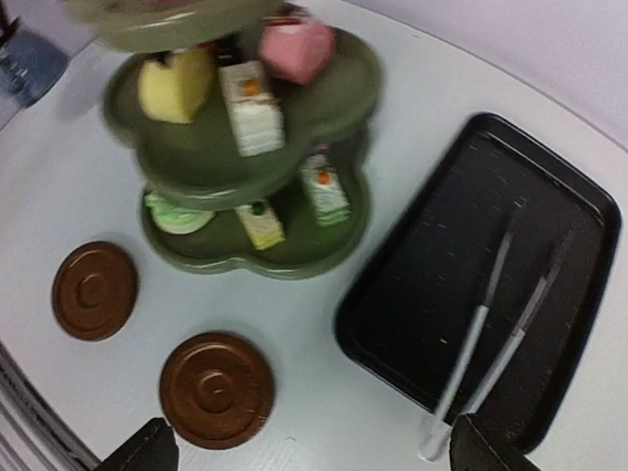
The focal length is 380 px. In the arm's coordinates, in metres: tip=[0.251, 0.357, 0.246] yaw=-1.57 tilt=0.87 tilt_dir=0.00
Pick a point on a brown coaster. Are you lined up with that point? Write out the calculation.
Brown coaster: at (217, 386)
Where the gripper would land, going straight down: (314, 416)
Error right in the picture ≈ -0.089 m
Error up in the picture ≈ 0.026 m
Picture right, in the arm's axes = (cos(yaw), sin(yaw)) = (cos(-1.57), sin(-1.57)) = (0.001, -1.000)
Picture up, in the arm's axes = (-sin(yaw), cos(yaw)) = (1.000, 0.001)
Move = error right · picture right + error up · picture up = -0.089 · (0.001, -1.000) + 0.026 · (1.000, 0.001) = (0.026, 0.089) m
Target = tip + move = (0.251, 0.357) + (0.026, 0.089) = (0.277, 0.446) m
Length of the move = √(0.026² + 0.089²) = 0.093 m
Lined up (within 0.02 m)? 0.093 ≥ 0.02, so no
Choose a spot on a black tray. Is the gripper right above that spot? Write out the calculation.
Black tray: at (404, 318)
Where the gripper would land, going straight down: (314, 416)
Error right in the picture ≈ 0.086 m
Error up in the picture ≈ 0.089 m
Picture right, in the arm's axes = (cos(yaw), sin(yaw)) = (cos(-1.57), sin(-1.57)) = (0.001, -1.000)
Picture up, in the arm's axes = (-sin(yaw), cos(yaw)) = (1.000, 0.001)
Move = error right · picture right + error up · picture up = 0.086 · (0.001, -1.000) + 0.089 · (1.000, 0.001) = (0.089, -0.086) m
Target = tip + move = (0.251, 0.357) + (0.089, -0.086) = (0.340, 0.271) m
Length of the move = √(0.089² + (-0.086)²) = 0.124 m
Lined up (within 0.02 m)? 0.124 ≥ 0.02, so no
